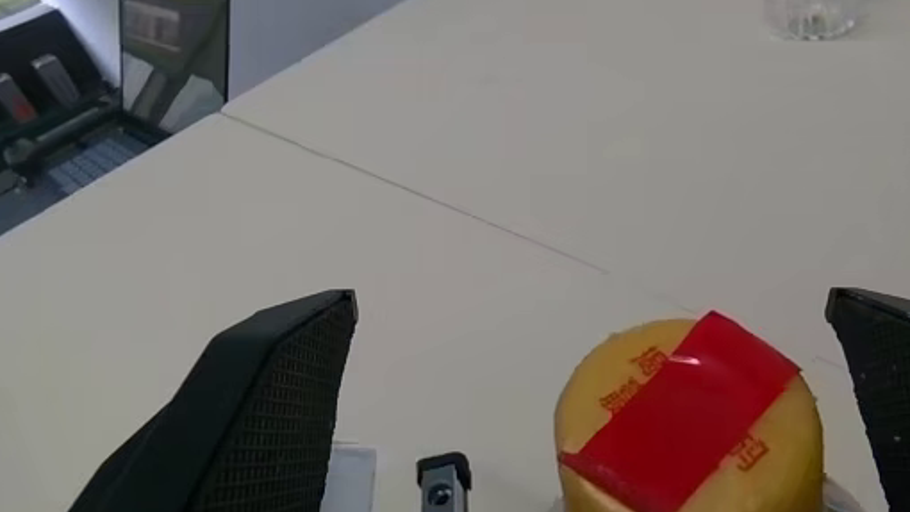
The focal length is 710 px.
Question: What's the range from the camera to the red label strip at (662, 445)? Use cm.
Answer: Its depth is about 8.1 centimetres.

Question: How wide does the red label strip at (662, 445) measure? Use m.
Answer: About 0.012 metres across.

